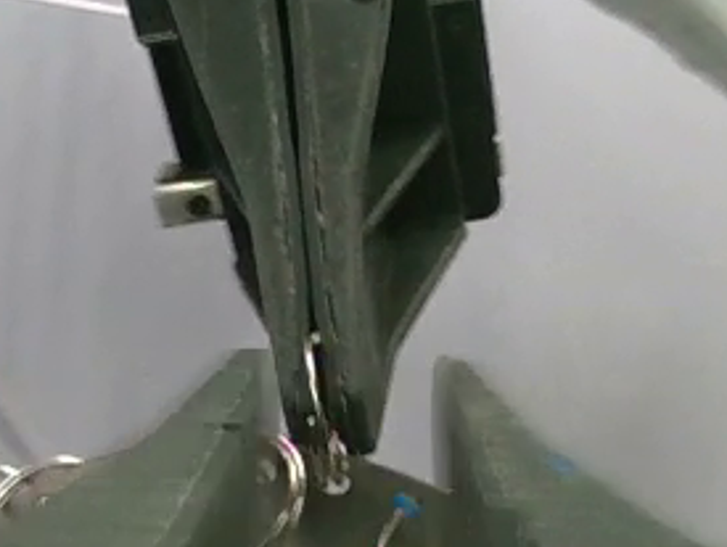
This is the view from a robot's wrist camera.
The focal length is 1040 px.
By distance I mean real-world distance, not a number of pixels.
Pixel column 281, row 159 lies at a distance from pixel column 606, row 410 of about 63.3 cm.
Seen from the camera, pixel column 25, row 112 lies further off than pixel column 485, row 99 by about 61.0 cm.
Pixel column 25, row 112 and pixel column 686, row 173 are 51.0 cm apart.
Pixel column 178, row 223 appears at a camera distance of 24.2 cm.
Seen from the camera, pixel column 146, row 93 lies at a depth of 79.7 cm.
Pixel column 686, row 173 appears at a camera distance of 72.1 cm.
